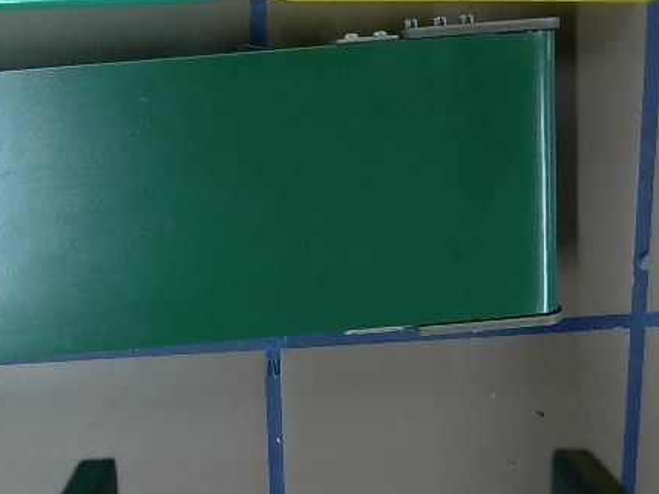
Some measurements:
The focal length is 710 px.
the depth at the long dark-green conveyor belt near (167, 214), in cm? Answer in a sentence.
That's 36.5 centimeters.
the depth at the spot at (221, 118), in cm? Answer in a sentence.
That's 35.6 centimeters.
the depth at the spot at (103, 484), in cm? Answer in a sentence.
That's 13.4 centimeters.
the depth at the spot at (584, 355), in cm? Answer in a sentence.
That's 48.4 centimeters.
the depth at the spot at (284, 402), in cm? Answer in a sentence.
That's 47.0 centimeters.
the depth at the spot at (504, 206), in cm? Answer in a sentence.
That's 38.1 centimeters.
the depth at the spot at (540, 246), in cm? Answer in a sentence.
The depth is 38.7 centimeters.
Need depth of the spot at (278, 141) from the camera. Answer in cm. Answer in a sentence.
It's roughly 36.2 centimeters from the lens.
